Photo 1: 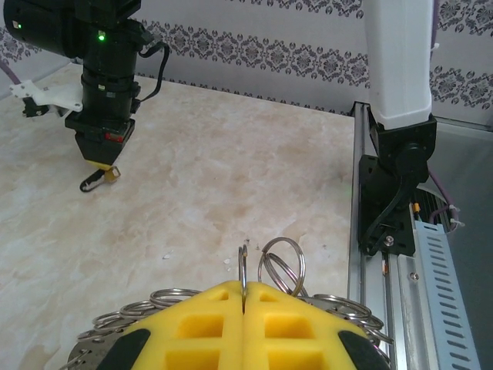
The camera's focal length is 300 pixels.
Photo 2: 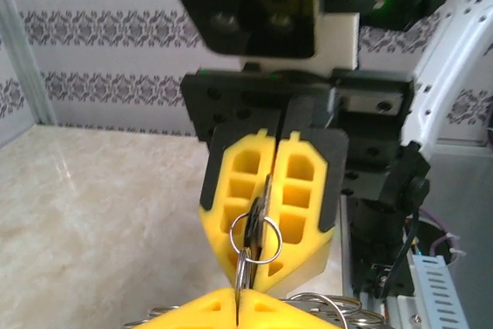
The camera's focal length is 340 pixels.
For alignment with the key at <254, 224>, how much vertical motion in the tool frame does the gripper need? 0.005m up
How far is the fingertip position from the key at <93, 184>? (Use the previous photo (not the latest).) 0.407m
